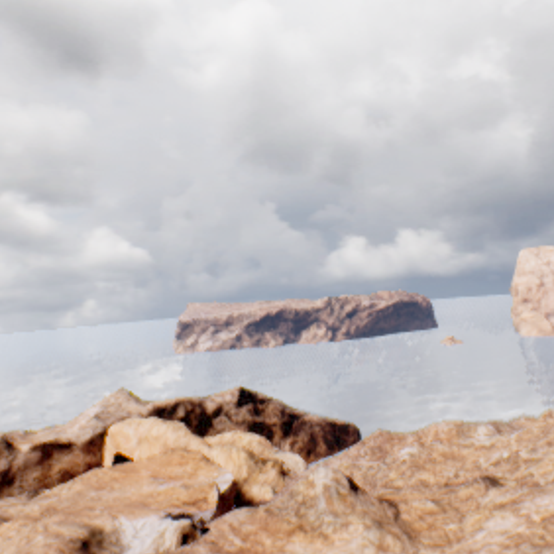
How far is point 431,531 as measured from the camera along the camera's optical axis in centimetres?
3301

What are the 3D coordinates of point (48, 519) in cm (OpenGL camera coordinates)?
(-1121, -1166, -3593)

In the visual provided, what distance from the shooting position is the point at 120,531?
33937 millimetres

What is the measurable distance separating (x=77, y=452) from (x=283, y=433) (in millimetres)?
26452

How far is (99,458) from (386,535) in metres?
41.6

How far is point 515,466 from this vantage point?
38195mm

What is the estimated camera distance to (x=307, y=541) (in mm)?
31867

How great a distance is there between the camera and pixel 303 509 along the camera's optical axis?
1327 inches

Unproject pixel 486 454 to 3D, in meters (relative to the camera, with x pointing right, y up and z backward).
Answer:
(13.97, -11.23, -43.37)

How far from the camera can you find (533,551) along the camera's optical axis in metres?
27.7

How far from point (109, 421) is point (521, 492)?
47.2m

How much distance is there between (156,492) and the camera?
4905cm

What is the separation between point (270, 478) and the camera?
5764 centimetres

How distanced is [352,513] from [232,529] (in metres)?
5.74

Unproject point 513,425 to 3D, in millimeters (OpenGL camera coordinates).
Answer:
(23082, -13718, -62787)

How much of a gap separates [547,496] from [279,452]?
35.4 m

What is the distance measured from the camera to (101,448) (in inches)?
2660
